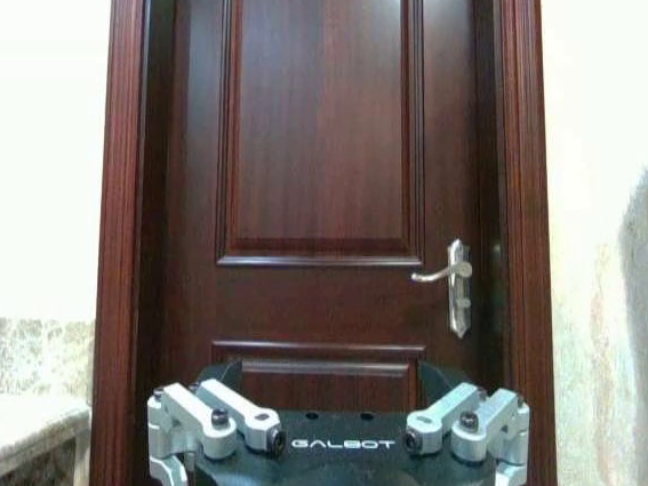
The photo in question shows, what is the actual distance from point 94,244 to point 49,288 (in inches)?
4.21

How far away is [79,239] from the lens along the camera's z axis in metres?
0.717

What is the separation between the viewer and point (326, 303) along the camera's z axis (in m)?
0.782

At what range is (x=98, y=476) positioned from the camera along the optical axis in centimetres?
66.1

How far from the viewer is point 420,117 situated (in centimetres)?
80.3

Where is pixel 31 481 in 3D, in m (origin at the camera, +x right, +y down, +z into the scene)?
(-0.464, 0.284, 0.571)

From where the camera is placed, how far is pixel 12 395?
2.235 feet

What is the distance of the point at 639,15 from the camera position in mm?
699

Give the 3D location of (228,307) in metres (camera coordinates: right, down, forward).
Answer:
(-0.205, 0.103, 0.792)

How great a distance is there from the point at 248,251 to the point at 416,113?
0.422 meters

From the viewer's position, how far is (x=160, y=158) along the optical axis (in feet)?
2.584

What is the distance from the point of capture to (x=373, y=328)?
2.534 ft

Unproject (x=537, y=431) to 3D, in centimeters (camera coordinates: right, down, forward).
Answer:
(35.7, 23.6, 62.6)

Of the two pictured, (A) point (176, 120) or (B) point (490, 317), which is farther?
(A) point (176, 120)

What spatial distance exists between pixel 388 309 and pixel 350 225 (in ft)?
0.499

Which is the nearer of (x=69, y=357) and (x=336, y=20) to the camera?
(x=69, y=357)

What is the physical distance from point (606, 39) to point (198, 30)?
2.694 feet

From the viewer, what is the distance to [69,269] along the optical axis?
2.332ft

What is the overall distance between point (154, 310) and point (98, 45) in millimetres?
431

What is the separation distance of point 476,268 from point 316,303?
0.330 meters

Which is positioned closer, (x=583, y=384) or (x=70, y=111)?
(x=583, y=384)
